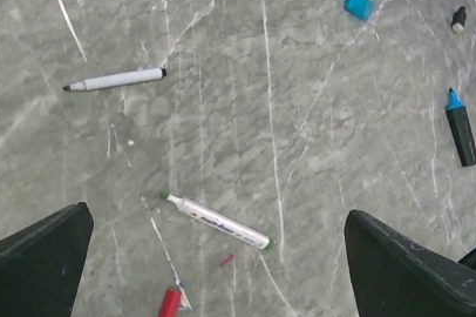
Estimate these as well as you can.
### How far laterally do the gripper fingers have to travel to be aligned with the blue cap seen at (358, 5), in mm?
Right 142 millimetres.

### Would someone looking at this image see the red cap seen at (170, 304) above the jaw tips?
No.

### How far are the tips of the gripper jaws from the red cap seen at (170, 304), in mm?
Roughly 238 millimetres.

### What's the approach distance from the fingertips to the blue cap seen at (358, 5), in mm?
Roughly 395 millimetres.

